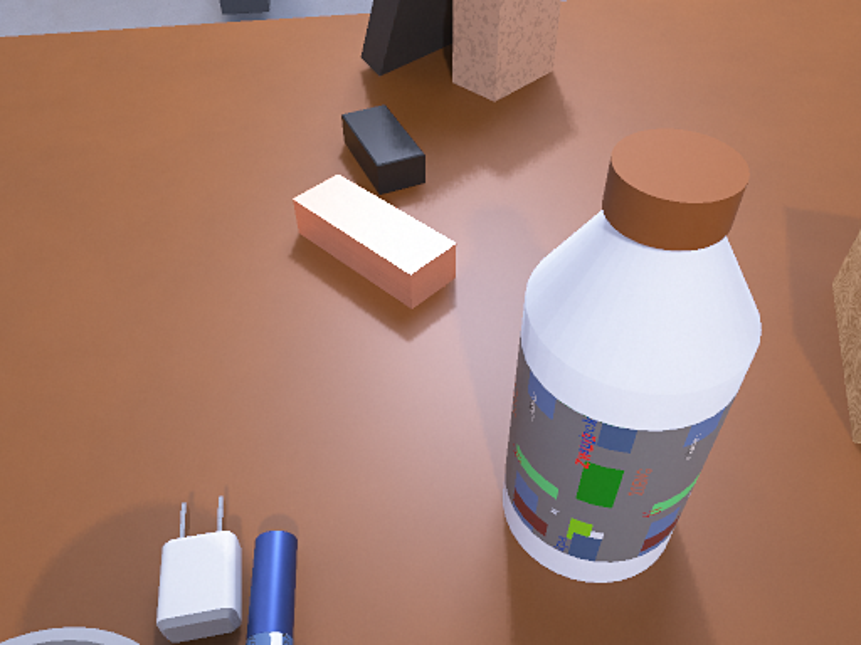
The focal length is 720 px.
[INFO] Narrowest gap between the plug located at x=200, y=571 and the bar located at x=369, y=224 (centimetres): 12.4
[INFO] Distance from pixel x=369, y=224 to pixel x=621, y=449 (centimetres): 19.5
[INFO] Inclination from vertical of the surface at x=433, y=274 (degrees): 0
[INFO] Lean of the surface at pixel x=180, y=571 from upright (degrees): 90
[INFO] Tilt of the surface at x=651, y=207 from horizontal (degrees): 90
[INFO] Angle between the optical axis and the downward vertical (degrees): 45
